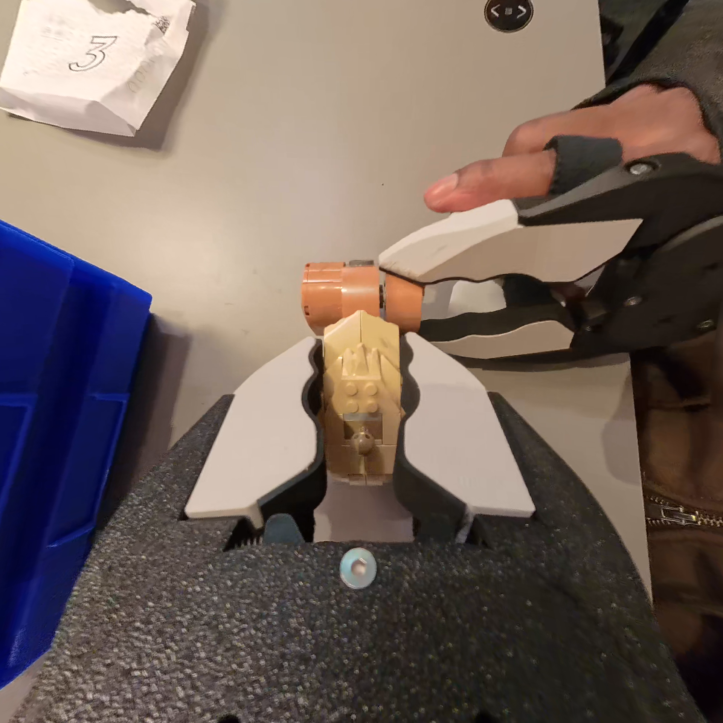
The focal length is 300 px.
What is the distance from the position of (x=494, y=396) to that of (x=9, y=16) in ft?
1.50

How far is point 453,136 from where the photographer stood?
0.22m

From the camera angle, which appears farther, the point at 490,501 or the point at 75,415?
the point at 75,415

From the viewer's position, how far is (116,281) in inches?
6.37

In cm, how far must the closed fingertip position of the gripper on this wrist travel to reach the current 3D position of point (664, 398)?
20.9

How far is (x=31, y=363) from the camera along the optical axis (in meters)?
0.13

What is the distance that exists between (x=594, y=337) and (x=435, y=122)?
0.603ft

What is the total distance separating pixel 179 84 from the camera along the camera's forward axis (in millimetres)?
231

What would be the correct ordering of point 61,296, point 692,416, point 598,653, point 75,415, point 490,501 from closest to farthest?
point 598,653
point 490,501
point 61,296
point 75,415
point 692,416

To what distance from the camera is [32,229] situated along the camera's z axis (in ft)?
0.74

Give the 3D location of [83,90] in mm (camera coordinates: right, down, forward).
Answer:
(-185, -180, 201)

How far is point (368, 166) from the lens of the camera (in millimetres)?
218

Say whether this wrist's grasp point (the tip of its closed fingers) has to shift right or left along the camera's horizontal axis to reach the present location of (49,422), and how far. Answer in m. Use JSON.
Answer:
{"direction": "left", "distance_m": 0.153}

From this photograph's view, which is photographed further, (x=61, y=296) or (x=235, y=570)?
(x=61, y=296)

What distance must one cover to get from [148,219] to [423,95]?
22.0cm

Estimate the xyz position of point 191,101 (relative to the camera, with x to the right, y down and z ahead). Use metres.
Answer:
(-0.128, -0.196, 0.229)

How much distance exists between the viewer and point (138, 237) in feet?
0.72

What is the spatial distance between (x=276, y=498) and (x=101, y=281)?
0.547 feet

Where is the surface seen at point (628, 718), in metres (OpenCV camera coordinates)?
(0.032, 0.043, 0.036)

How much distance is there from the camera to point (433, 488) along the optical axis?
0.07 m

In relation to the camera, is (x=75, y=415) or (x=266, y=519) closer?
(x=266, y=519)

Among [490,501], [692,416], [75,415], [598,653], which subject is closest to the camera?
[598,653]

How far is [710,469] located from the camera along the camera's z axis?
0.18 meters

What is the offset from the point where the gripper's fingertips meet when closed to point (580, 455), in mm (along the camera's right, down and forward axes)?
(138, 69, 47)

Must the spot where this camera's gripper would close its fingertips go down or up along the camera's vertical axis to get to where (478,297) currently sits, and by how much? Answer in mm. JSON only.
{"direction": "up", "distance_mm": 29}

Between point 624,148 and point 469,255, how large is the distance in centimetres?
7.3

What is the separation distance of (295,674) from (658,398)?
262 millimetres
